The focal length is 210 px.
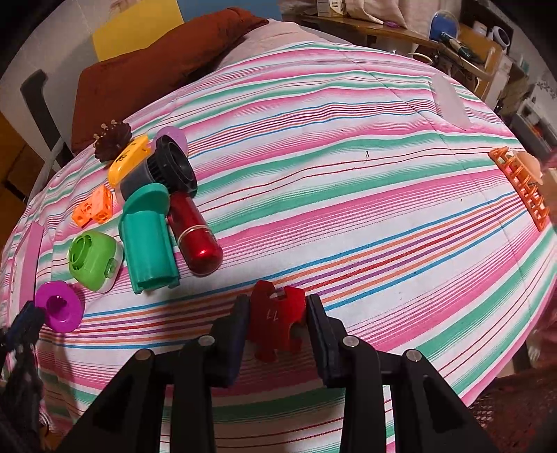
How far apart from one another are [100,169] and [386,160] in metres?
0.376

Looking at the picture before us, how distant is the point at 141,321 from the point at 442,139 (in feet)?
1.186

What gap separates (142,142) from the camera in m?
0.192

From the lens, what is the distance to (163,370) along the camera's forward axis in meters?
0.062

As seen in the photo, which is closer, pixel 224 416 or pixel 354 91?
pixel 224 416

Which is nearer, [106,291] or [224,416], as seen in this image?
[224,416]

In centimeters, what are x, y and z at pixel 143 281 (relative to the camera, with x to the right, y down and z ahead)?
(-8.4, 2.4, 11.5)

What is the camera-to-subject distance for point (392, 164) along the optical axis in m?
0.168

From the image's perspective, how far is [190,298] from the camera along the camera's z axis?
0.138m

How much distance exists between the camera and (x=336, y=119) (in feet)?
0.658

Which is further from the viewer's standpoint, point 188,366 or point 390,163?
point 390,163

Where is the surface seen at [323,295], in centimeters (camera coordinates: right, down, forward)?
(2.9, 3.3, 13.0)

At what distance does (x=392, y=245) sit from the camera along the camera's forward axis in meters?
0.137

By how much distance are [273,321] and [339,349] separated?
0.043 meters

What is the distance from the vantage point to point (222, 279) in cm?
14.2

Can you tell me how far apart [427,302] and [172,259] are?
177 mm

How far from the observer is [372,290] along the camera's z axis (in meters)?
0.127

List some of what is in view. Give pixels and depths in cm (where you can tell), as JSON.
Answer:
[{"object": "black-lidded grey jar", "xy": [171, 167], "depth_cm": 14.0}, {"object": "bedspread", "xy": [348, 157], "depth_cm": 17.5}, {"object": "red cylinder", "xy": [197, 237], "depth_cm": 13.1}, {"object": "cluttered wooden desk", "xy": [453, 45]}, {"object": "orange basket", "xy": [522, 188]}]
